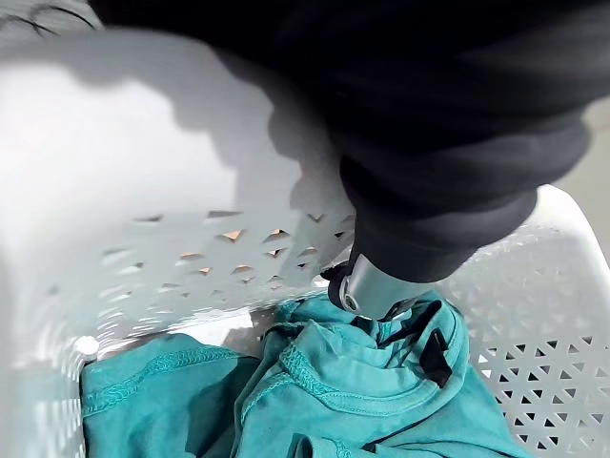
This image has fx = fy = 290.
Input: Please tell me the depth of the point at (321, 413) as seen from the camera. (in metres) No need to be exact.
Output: The point at (321, 413) sits about 0.15 m away.
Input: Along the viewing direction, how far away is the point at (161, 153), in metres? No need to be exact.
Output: I'd say 0.05 m.
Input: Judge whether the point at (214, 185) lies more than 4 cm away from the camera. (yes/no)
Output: yes
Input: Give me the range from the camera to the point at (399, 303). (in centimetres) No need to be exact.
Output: Roughly 11 cm from the viewpoint.
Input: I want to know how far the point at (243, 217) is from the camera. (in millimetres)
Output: Roughly 73 mm from the viewpoint.
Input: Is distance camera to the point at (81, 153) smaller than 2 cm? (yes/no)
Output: no
